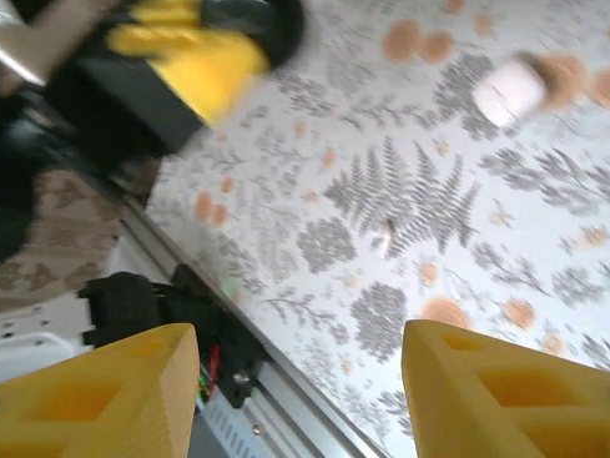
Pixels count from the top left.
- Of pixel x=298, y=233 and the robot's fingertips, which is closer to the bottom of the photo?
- The robot's fingertips.
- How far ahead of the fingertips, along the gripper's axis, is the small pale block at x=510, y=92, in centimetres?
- Around 25.9 cm.
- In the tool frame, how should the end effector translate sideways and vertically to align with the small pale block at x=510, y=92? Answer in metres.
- Right: 0.154 m, down: 0.031 m.
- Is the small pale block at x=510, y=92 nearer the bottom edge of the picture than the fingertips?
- No.
